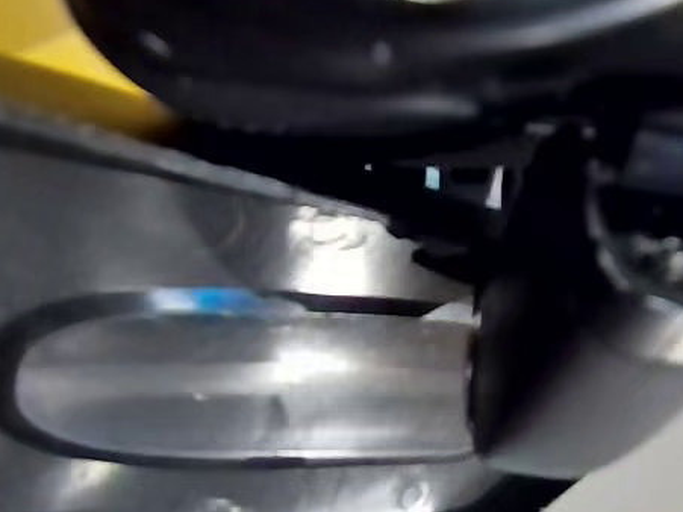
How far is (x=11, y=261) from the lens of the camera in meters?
0.09

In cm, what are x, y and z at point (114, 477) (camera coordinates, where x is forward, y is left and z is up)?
(10.1, 4.7, -4.7)

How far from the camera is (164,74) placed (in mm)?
60

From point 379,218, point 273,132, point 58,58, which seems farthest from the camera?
point 58,58

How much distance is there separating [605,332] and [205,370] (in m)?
0.08

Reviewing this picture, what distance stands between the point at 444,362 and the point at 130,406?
0.225ft

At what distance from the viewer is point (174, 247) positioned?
94 mm

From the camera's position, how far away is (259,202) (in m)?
0.09

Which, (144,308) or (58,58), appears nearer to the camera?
(144,308)

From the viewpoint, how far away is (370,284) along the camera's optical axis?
0.330ft

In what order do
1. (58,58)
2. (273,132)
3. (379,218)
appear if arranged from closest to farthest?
(273,132) < (379,218) < (58,58)

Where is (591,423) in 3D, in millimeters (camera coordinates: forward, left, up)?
(58, -35, -23)

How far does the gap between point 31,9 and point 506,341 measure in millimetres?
178

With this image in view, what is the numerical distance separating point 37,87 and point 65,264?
1.28 inches

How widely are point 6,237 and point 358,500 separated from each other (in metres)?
0.10

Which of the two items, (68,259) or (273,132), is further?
(68,259)

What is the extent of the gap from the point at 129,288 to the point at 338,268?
41 mm

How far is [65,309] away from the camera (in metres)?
0.09

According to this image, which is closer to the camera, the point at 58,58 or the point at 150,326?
the point at 150,326

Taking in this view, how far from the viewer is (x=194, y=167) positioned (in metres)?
0.08

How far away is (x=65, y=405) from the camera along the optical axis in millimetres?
96

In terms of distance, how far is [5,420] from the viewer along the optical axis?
3.68 inches

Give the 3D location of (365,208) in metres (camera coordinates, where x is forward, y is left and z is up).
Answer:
(0.084, -0.005, 0.009)
